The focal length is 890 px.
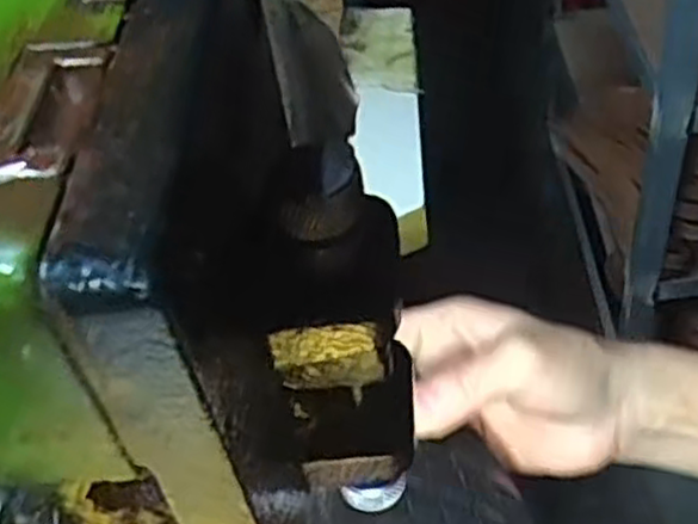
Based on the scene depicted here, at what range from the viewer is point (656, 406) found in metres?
0.364

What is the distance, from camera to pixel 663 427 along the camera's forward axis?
368 mm

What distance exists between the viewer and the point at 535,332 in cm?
35.3

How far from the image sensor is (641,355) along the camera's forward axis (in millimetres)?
373

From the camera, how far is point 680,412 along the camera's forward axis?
0.366 m

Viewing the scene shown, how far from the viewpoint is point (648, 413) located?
1.197ft

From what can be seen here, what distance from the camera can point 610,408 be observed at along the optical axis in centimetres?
35.9

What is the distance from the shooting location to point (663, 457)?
378 millimetres

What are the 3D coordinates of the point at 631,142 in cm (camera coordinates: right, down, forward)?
(35.2, -14.6, 107.6)

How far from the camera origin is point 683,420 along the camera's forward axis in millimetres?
368
